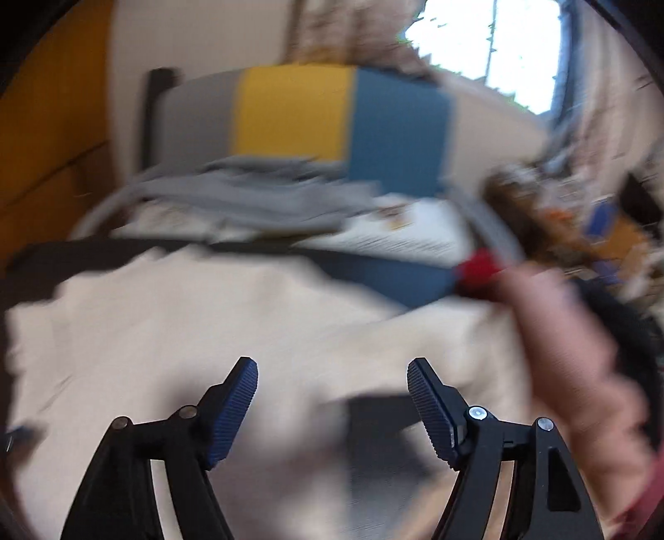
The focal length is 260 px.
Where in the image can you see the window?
[490, 45]

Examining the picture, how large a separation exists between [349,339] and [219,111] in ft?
2.83

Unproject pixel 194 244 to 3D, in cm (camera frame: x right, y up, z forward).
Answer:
(-24.1, 8.2, 39.8)

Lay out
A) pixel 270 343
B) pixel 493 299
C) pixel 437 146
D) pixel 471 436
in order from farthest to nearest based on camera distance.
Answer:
pixel 437 146 > pixel 493 299 > pixel 270 343 > pixel 471 436

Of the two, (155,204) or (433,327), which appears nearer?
(433,327)

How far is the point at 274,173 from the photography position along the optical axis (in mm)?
674

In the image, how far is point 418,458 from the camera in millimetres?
190

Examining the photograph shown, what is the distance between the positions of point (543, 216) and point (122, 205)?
162.8 cm

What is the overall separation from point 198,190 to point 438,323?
2.298 ft

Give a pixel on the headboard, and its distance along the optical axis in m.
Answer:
[299,111], 0.664 m

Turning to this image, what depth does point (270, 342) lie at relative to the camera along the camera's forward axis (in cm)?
24.3

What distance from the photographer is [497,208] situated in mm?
1050

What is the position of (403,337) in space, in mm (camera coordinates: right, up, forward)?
(75, -49, 257)

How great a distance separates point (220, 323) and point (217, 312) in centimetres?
1.6

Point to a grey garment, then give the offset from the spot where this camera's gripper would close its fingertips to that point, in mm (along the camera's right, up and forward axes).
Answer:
(257,195), offset (-202, 298, 517)

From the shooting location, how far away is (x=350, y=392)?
0.21 m

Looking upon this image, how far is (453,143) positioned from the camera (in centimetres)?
91.5

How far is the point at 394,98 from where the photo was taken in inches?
25.34

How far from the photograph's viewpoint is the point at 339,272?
1.217ft

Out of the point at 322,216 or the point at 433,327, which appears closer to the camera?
the point at 433,327
